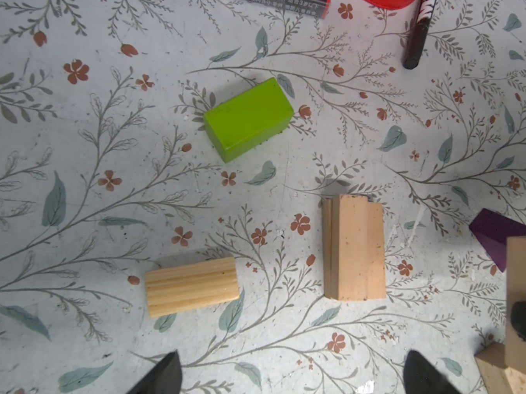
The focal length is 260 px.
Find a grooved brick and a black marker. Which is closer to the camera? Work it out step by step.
Grooved brick: at (190, 287), depth ~ 18.3 cm
Black marker: at (419, 27), depth ~ 25.8 cm
Depths: 18.3 < 25.8
Closer to the camera: grooved brick
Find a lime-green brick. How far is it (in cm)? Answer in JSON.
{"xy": [247, 119], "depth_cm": 19.1}
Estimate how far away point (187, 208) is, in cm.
20.2
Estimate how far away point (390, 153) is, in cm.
25.1
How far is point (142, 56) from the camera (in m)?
0.205
